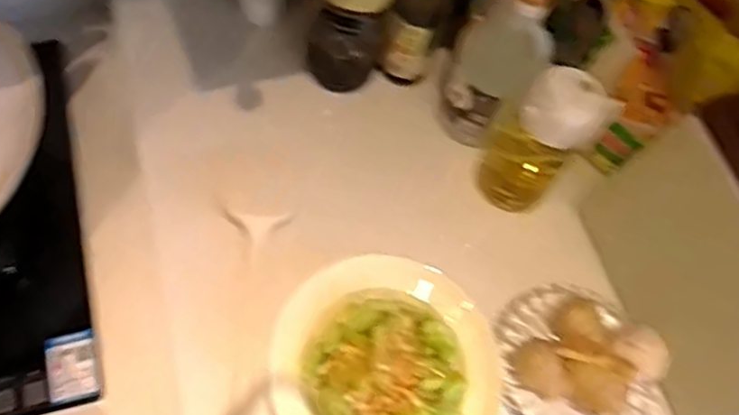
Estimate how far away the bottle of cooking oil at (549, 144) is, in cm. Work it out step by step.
Edge pixels: (594, 77), (483, 195)
Physical span ≈ 15.4 cm
Apparent span = √((594 - 483)² + (195 - 77)²) = 162 px
Focal length ≈ 710 px
Depth = focal length · physical span / apparent span = 710 · 15.4 / 162 = 67.5 cm
